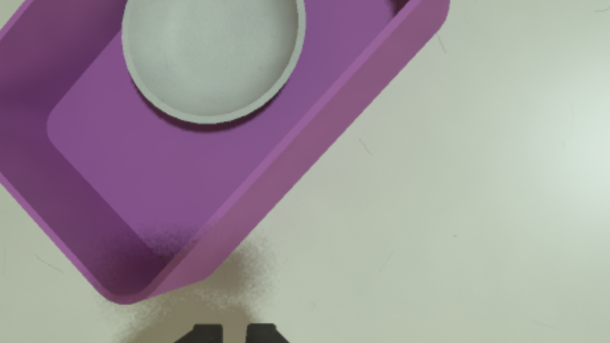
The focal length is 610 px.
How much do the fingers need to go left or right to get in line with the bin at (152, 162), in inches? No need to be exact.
Left by 2 in
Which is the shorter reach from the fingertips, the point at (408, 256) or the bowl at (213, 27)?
The point at (408, 256)
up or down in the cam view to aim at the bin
Up
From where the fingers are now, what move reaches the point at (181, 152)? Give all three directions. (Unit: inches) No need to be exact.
Left by 1 in; up by 1 in; forward by 4 in
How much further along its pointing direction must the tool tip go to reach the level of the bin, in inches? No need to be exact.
4 in
